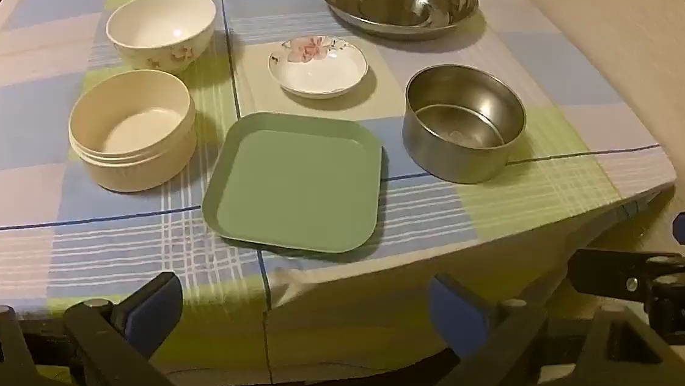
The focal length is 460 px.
Operator: Relative to the cream round bowl @ (132,130), is steering to the left a move toward or away from it?
Robot: toward
Operator: Does the part of the cream round bowl @ (132,130) fall inside the left half of the frame?
Robot: yes
